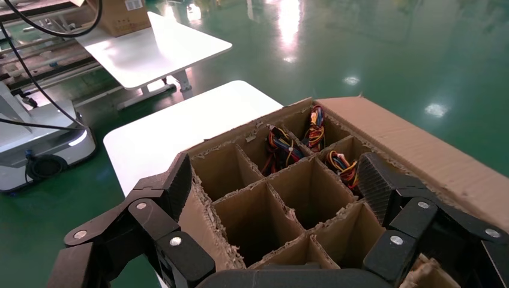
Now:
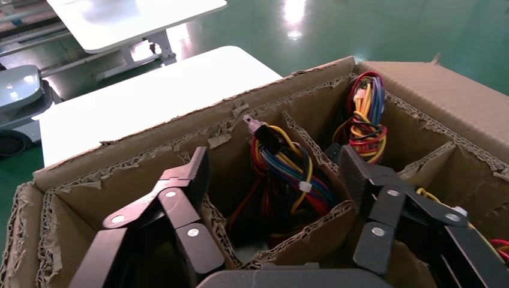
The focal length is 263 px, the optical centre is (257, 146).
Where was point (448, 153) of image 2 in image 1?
[350, 139]
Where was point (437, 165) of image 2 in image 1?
[345, 144]
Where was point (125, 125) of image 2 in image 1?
[167, 142]
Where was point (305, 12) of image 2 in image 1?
[297, 43]
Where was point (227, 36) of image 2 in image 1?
[228, 65]
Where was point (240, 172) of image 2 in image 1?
[259, 155]
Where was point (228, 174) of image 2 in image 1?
[254, 156]
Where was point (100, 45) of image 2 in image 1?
[136, 83]
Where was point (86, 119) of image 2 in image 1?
[137, 140]
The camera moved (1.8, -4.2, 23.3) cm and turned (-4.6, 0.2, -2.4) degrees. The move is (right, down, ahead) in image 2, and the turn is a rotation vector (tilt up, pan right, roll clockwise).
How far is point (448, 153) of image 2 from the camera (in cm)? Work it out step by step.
Match in image 1: (350, 139)
Lens distortion: small
Without the rotation = (350, 139) rotated by (4.6, -0.2, 2.4) degrees = (350, 122)
Disparity in x = 350 − 448 = -98 px
Pixels from centre = 350 − 257 = 93 px
Depth = (focal length × move right − pixels from centre × move ahead) ÷ disparity = (263 × 1.8 − 93 × 23.3) ÷ (-98) = (473.4 − 2166.9) ÷ (-98) = -1693.5 ÷ (-98) = 17.3 cm
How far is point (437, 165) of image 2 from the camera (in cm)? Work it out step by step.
Match in image 1: (345, 144)
Lens distortion: small
Without the rotation = (345, 144) rotated by (4.6, -0.2, 2.4) degrees = (345, 127)
Disparity in x = 345 − 437 = -92 px
Pixels from centre = 345 − 257 = 88 px
Depth = (focal length × move right − pixels from centre × move ahead) ÷ disparity = (263 × 1.8 − 88 × 23.3) ÷ (-92) = (473.4 − 2050.4) ÷ (-92) = -1577 ÷ (-92) = 17.1 cm
